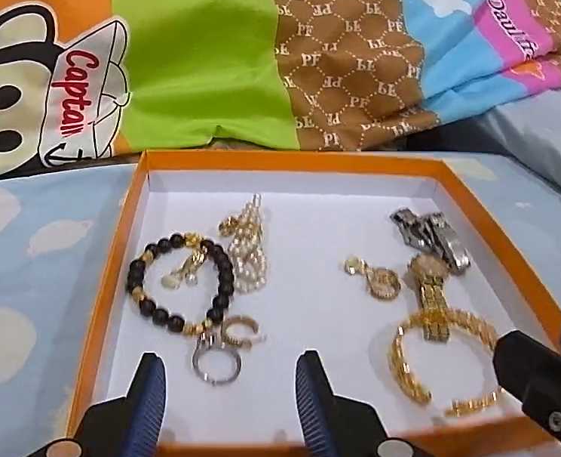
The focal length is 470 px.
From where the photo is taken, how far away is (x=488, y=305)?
0.237 m

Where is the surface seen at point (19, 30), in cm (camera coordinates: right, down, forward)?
(-20.5, -16.3, 30.6)

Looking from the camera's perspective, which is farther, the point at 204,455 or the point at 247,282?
the point at 247,282

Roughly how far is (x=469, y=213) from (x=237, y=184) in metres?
0.154

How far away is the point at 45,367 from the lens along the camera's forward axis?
174 mm

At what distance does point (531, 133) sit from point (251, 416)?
1.220ft

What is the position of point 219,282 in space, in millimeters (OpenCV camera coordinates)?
(-30, 26, 224)

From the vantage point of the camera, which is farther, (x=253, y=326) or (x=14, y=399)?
(x=253, y=326)

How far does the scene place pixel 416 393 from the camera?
180 mm

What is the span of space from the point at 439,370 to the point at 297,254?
0.337 ft

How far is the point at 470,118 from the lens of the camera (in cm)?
44.0

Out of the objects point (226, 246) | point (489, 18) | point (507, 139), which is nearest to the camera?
point (226, 246)

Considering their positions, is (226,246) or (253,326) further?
(226,246)

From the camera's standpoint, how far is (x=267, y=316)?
218 millimetres

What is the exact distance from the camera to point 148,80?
374 millimetres

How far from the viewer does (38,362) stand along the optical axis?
17.6 cm

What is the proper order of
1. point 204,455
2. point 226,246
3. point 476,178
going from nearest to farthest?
1. point 204,455
2. point 226,246
3. point 476,178

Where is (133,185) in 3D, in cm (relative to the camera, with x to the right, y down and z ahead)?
(-8.3, -2.5, 25.2)

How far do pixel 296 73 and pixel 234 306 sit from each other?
9.63 inches

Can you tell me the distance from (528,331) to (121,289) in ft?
0.672

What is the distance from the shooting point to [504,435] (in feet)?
0.481

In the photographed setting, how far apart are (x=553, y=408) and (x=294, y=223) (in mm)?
205

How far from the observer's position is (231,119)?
0.383 metres
